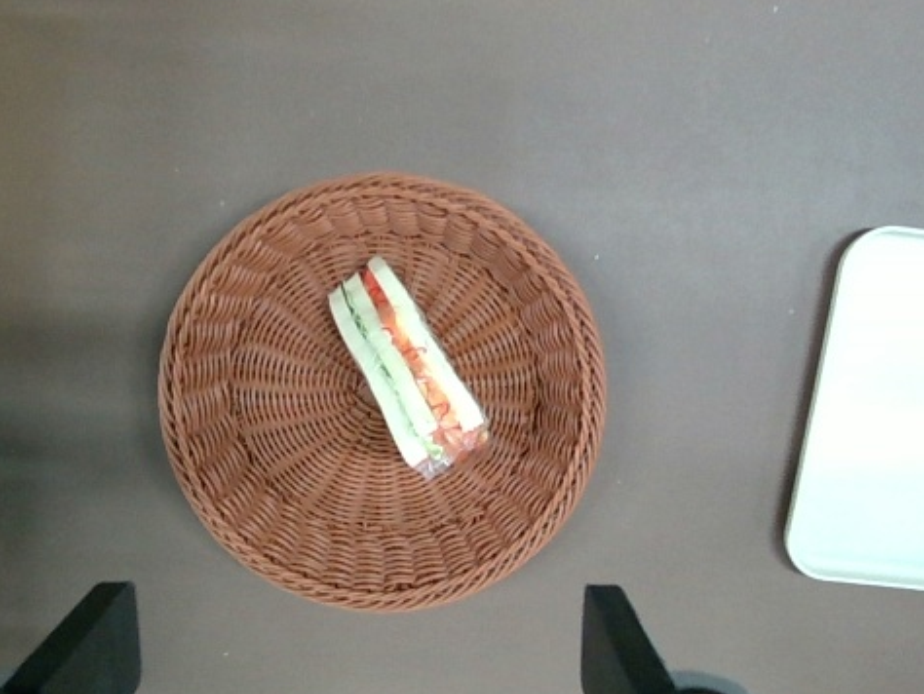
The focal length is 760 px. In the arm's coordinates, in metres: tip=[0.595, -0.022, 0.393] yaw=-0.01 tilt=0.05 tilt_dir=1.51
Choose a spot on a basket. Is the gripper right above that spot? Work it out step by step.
Basket: pixel (285, 459)
Going straight down, the gripper lands at: (398, 384)
Offset right in the picture ≈ -0.086 m
Offset up in the picture ≈ -0.067 m
Picture right, in the arm's axes = (cos(yaw), sin(yaw)) = (cos(-0.01), sin(-0.01)) = (1.000, -0.010)
Picture up, in the arm's axes = (-sin(yaw), cos(yaw)) = (0.010, 1.000)
Move = offset right × picture right + offset up × picture up = -0.086 × (1.000, -0.010) + (-0.067) × (0.010, 1.000) = (-0.087, -0.066) m
Target = tip + move = (0.595, -0.022) + (-0.087, -0.066) = (0.508, -0.088) m
Distance to move = √((-0.087)² + (-0.066)²) = 0.109 m
Lined up (within 0.02 m)? 0.109 ≥ 0.02, so no
